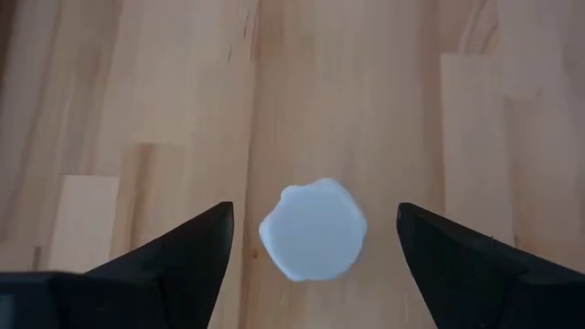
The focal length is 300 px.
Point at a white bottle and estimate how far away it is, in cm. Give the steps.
Location: (312, 229)
Opposite edges: (277, 267), (350, 194)
Span in pixels = √((350 − 277)² + (267 − 194)²) = 103 px
Real span ≈ 4.3 cm
Distance = focal length × real span ÷ span in pixels = 300 × 4.3 ÷ 103 = 12.5 cm
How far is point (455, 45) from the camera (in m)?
0.227
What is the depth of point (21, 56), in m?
0.229
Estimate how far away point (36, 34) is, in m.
0.232
